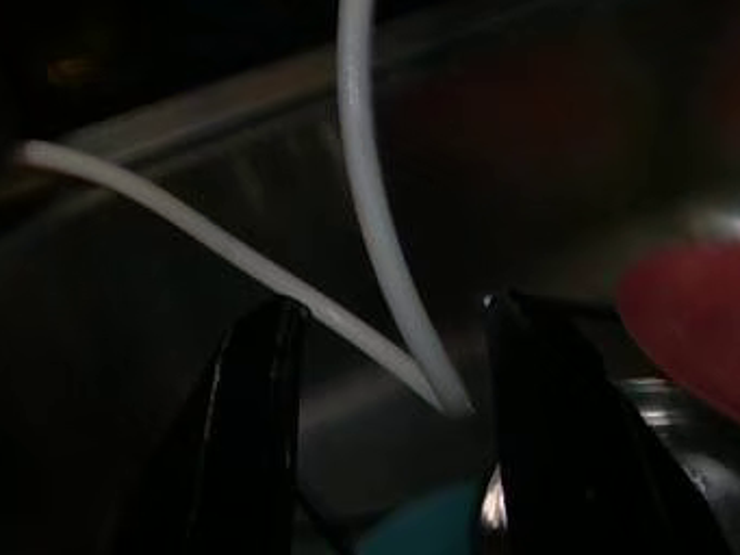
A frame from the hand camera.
I need to know if the surface at <652, 293> is closer than 27 cm to the camera. Answer: no
I need to know which of the surface at <385, 519> and the surface at <647, 222> is farther from the camera. Answer: the surface at <647, 222>
So how far away from us is the surface at <704, 328> in this picture? Answer: 47.4 cm
From the camera, how far is the surface at <617, 53>? Answer: 44.9 cm
distance camera the surface at <636, 332> Answer: 46.3 cm
Range to the surface at <578, 48>? Answer: 43.6 cm
